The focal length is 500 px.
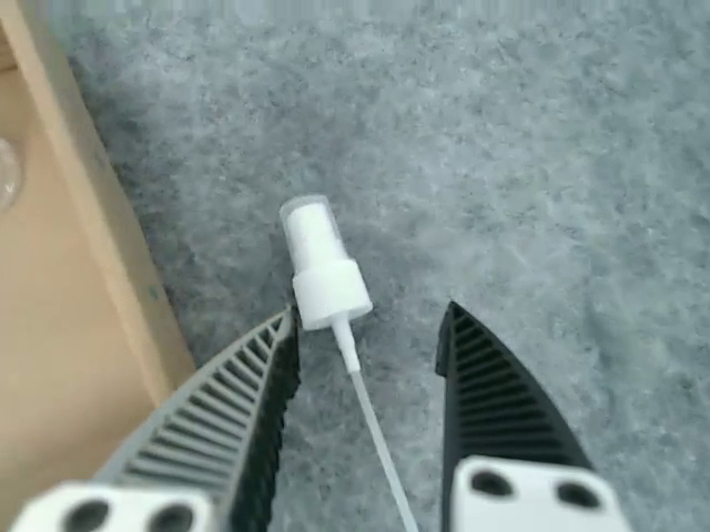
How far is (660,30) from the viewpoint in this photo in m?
0.24

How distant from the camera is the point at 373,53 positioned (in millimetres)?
225

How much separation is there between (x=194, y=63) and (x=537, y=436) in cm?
20.3

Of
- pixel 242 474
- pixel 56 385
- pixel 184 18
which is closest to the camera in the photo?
pixel 242 474

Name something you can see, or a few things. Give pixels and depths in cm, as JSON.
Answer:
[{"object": "cardboard box", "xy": [67, 278], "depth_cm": 18.1}]

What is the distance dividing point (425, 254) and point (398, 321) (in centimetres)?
3.0

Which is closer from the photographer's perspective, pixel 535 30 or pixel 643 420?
pixel 643 420

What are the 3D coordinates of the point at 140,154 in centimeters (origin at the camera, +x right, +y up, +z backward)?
(-8.5, 4.6, -20.2)

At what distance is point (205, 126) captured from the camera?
20.8cm

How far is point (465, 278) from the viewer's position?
19.5 cm

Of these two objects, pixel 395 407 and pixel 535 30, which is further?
pixel 535 30

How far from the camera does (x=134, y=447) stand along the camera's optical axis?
3.37 inches

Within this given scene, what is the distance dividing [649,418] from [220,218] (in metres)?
0.18

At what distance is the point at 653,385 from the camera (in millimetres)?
191

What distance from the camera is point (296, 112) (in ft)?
0.70

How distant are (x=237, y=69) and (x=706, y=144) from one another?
0.21 m

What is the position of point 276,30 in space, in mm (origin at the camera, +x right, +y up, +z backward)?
(-34, 108, -227)

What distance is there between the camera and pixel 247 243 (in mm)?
193
